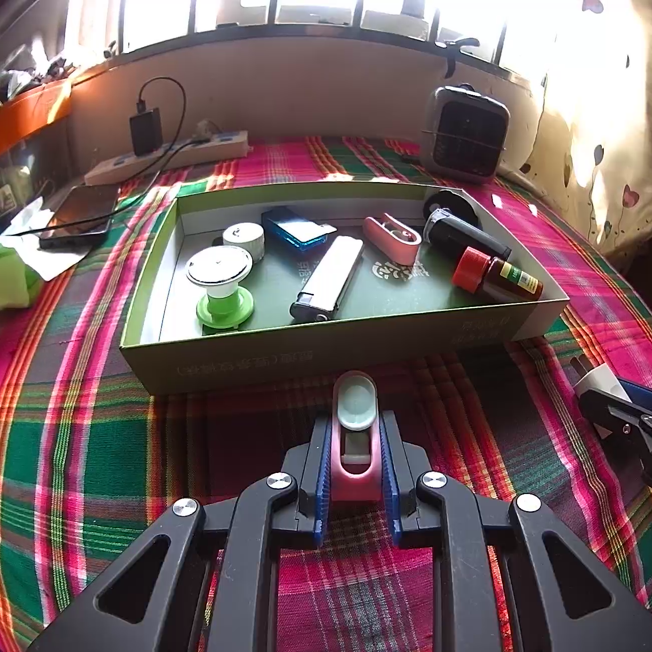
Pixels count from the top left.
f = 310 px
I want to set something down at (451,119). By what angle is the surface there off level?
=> About 83 deg.
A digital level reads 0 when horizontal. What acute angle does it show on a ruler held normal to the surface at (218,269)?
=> About 88 deg.
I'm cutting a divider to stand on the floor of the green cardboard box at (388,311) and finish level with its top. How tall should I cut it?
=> About 3.5cm.
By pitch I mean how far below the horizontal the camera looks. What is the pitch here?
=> About 47 deg.
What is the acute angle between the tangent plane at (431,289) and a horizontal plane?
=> About 1 deg.
